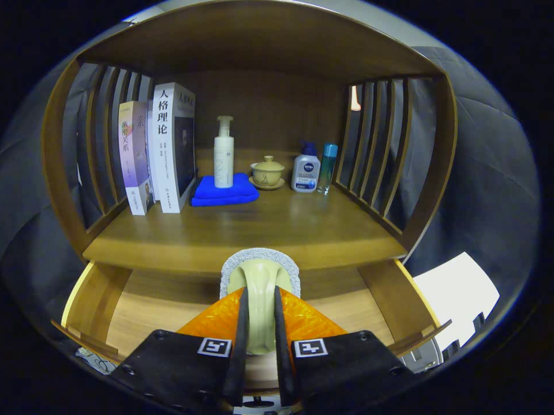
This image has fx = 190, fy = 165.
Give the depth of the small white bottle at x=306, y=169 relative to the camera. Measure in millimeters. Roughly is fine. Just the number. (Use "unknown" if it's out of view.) 429
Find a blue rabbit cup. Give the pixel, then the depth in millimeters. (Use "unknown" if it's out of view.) unknown
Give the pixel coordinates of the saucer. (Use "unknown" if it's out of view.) x=274, y=187
